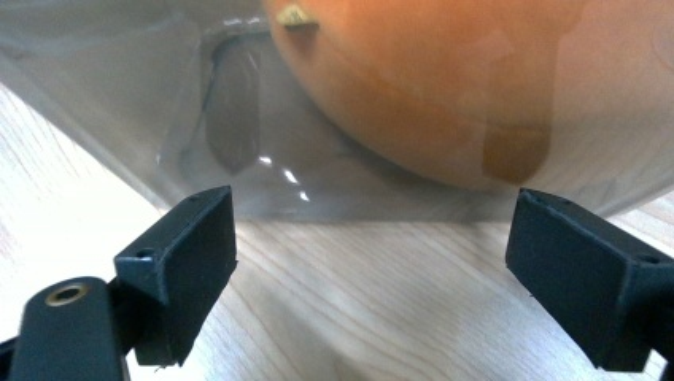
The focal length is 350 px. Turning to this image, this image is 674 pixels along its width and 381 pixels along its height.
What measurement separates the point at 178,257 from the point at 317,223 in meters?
0.07

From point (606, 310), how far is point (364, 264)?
2.88 inches

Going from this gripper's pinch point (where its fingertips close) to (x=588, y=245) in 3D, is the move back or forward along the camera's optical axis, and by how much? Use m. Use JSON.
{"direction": "back", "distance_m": 0.046}

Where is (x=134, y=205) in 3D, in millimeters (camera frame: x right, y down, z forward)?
(-80, 6, 137)

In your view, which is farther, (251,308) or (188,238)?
(251,308)

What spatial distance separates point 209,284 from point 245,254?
5.1 centimetres

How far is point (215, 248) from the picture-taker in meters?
0.08

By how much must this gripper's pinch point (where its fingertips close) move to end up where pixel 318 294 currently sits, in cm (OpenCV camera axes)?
(-1.5, 2.9, 0.6)

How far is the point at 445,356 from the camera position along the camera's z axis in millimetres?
108

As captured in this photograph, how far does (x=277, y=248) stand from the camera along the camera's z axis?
0.13 metres

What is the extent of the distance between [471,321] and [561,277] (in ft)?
0.16

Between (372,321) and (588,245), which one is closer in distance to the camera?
(588,245)

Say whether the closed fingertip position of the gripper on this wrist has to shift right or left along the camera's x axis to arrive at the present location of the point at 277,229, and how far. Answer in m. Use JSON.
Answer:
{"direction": "left", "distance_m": 0.031}

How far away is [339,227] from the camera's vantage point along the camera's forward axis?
13.1cm

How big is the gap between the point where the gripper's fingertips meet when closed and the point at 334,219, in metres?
0.02

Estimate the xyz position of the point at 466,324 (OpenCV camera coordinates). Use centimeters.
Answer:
(4.3, 4.4, 11.3)

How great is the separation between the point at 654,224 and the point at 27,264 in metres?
0.23

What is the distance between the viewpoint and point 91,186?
14.2 cm

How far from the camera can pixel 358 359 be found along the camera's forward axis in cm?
10.8

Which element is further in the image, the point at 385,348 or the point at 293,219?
the point at 293,219

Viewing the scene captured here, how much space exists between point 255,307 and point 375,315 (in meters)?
0.04

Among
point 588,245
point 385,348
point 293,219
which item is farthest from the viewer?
point 293,219

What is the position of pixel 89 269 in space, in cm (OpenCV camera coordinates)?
(-8.9, 2.8, 12.3)

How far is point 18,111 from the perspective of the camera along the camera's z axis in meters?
0.16

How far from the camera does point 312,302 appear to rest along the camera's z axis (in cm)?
11.7

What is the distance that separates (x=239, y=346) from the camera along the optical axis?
0.11m

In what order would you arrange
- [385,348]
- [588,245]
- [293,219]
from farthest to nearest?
[293,219]
[385,348]
[588,245]
